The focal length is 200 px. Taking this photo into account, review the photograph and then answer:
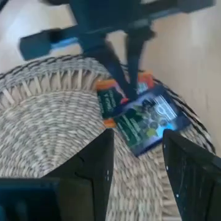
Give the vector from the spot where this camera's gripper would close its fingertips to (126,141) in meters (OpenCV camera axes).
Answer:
(0.004, 0.017, 0.115)

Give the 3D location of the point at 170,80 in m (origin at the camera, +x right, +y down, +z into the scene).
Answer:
(0.082, -0.040, 0.264)

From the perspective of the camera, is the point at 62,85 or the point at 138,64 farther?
the point at 62,85

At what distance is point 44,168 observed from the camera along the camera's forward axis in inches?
8.83

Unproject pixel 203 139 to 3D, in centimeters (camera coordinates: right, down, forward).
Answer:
(10.4, 3.2, 21.7)

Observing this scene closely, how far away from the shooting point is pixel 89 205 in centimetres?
5.9

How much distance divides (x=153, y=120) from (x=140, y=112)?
0.018m

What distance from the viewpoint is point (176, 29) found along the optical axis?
0.315 m

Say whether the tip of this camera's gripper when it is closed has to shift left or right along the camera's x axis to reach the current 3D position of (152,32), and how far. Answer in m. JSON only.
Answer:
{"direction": "right", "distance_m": 0.023}

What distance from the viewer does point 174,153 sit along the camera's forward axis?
0.089 meters

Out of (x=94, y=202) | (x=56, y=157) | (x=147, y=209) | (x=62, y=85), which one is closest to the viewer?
(x=94, y=202)

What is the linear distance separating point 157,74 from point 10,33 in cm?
28.0

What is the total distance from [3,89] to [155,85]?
8.52 inches

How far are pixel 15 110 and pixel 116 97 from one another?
0.453 ft

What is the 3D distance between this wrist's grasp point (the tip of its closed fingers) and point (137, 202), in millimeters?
113

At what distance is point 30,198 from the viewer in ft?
0.114

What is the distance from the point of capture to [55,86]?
281mm

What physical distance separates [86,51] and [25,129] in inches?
5.23

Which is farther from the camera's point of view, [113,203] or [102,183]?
[113,203]

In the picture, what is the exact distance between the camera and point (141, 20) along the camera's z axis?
0.576ft

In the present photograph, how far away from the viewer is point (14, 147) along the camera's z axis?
0.242m

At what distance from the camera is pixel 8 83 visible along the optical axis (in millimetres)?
296

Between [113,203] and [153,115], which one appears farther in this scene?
[153,115]

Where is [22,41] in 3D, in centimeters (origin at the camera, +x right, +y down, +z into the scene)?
(-8.2, -6.4, 18.6)

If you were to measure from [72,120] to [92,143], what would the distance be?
16.7 centimetres

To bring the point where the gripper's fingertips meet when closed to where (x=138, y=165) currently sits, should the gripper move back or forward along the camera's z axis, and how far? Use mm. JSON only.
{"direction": "forward", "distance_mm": 103}

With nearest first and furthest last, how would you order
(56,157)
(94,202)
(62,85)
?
1. (94,202)
2. (56,157)
3. (62,85)
